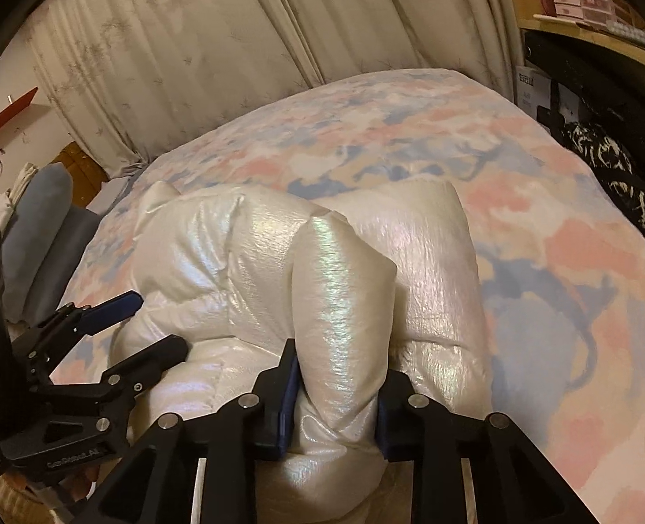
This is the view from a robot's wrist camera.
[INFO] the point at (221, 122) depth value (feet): 4
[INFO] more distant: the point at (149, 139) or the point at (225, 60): point at (149, 139)
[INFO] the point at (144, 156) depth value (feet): 5
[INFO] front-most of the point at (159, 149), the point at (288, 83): point at (288, 83)
